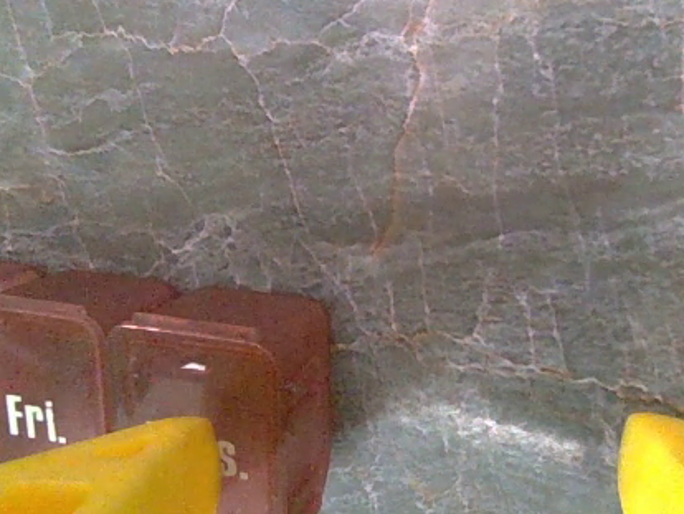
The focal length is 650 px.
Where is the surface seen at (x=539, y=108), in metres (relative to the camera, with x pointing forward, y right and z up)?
(0.091, 0.029, 0.022)

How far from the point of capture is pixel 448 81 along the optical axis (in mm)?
94

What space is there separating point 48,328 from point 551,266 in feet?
0.25

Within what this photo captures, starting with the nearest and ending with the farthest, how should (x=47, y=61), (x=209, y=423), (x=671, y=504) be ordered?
(x=671, y=504), (x=209, y=423), (x=47, y=61)

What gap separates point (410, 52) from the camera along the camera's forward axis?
0.312 feet

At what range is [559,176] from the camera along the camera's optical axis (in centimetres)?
9.2

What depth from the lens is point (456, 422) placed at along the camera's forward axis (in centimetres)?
10.9

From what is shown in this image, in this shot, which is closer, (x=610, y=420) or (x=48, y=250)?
(x=610, y=420)

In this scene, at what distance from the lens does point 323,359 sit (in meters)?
0.11

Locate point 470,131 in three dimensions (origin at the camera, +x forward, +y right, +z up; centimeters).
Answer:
(9.5, 1.9, 1.9)

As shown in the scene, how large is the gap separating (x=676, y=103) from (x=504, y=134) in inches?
0.96

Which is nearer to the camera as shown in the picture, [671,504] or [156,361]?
[671,504]

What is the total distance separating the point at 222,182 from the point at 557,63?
59 mm

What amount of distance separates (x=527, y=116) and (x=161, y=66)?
0.204 ft

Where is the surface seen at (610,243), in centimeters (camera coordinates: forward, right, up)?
(9.2, 4.0, 0.2)

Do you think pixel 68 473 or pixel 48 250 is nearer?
pixel 68 473

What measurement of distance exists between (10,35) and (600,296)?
0.367 ft

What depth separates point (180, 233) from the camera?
0.12 metres

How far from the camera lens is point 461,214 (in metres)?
0.10

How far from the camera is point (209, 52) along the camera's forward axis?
10.7 cm

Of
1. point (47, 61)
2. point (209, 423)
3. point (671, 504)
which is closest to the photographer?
point (671, 504)

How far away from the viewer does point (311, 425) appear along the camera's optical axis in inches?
4.22
